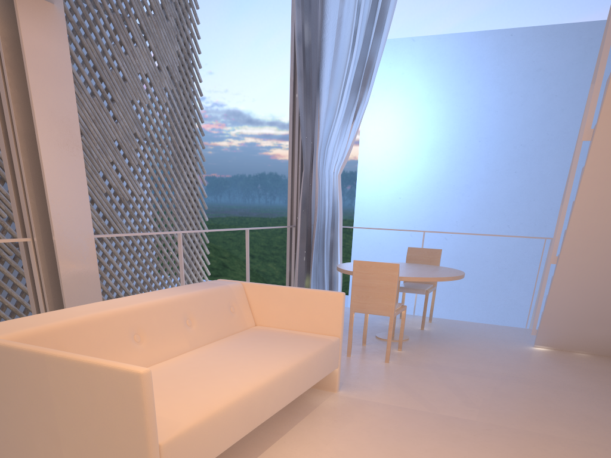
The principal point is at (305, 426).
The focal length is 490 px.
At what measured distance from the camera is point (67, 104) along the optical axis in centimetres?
139

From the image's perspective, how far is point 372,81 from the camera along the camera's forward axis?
2627 millimetres

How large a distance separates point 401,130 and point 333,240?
6.52 meters

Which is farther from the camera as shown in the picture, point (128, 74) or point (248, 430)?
point (128, 74)

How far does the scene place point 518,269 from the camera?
8.14 m

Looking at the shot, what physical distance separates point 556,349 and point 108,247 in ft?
11.1

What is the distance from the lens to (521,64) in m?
7.16

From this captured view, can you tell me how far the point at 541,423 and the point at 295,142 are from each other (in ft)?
7.42

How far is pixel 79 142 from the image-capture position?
1.45 m

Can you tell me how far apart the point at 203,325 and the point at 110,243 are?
9.57 feet

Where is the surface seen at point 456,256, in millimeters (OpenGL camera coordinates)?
(2604, 2920, -8450)

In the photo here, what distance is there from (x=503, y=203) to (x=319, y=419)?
7933mm

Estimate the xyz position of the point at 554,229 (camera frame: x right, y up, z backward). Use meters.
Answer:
(3.91, 3.10, -7.73)

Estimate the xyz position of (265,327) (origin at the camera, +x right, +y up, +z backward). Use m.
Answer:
(-0.14, 0.35, -1.75)

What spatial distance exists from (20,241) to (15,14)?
0.57 metres

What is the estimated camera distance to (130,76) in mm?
3808

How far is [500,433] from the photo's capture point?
1480 millimetres

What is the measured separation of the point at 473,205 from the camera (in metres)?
8.07

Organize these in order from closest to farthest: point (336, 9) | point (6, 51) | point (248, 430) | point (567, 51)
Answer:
point (248, 430) < point (6, 51) < point (336, 9) < point (567, 51)

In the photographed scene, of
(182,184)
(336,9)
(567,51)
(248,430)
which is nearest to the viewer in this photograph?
(248,430)

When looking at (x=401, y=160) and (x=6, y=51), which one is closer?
(x=6, y=51)

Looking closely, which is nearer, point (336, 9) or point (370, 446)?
point (370, 446)

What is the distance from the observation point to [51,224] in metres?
1.43
